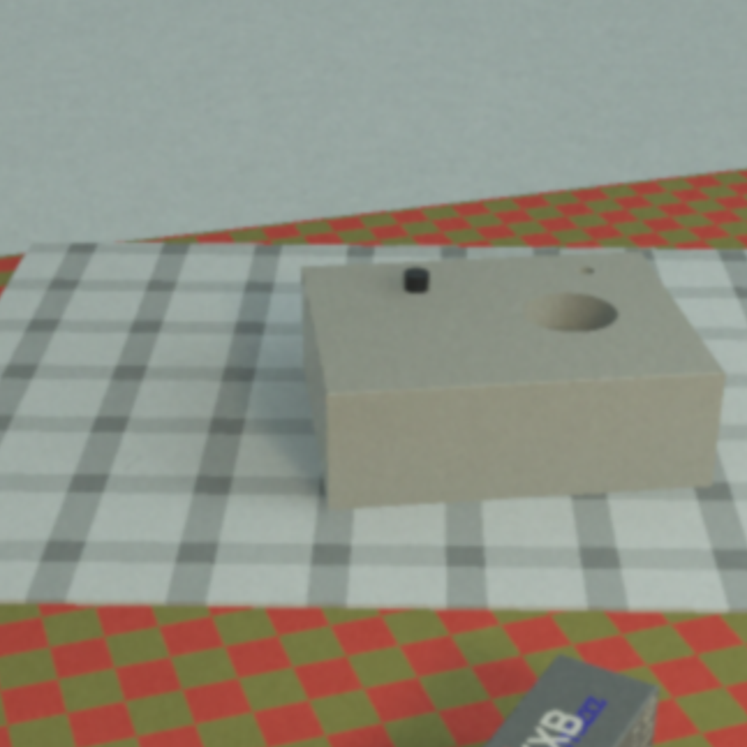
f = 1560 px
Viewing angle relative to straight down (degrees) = 64
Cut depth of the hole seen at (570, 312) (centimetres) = 1.5
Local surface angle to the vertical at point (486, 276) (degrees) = 90
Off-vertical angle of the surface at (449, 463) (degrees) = 0
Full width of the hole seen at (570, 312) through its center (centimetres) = 3.8
